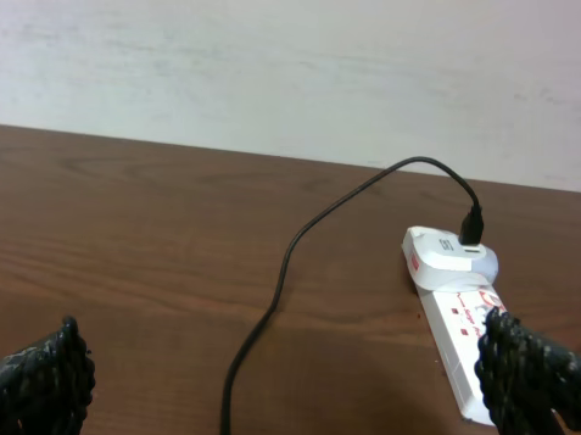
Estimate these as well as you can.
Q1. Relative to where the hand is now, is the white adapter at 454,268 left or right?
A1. right

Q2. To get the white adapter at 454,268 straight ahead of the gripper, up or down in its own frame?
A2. down

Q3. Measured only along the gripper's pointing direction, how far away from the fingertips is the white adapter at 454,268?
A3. approximately 20.8 cm

